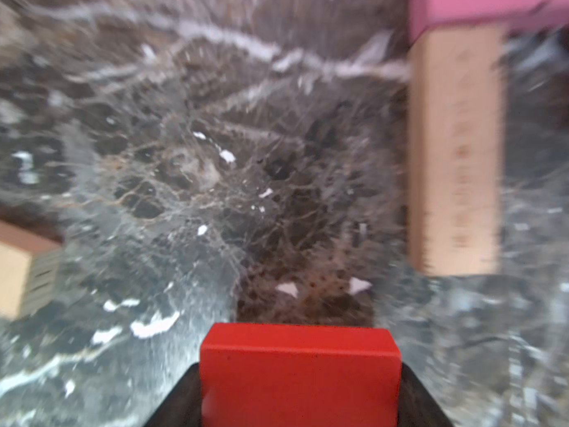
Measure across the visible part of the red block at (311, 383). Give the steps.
Physical span ≈ 6.0 cm
Opposite edges: (201, 378), (398, 387)
Span in the image = √((398 − 201)² + (387 − 378)²) = 197 px
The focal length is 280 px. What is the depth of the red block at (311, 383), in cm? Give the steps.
Depth = focal length × physical span / span in the image = 280 × 6.0 / 197 = 8.5 cm
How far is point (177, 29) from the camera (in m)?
0.10
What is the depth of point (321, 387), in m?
0.08
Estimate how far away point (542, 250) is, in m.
0.11
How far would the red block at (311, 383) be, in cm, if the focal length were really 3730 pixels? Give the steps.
Depth = focal length × physical span / span in the image = 3730 × 6.0 / 197 = 113.6 cm
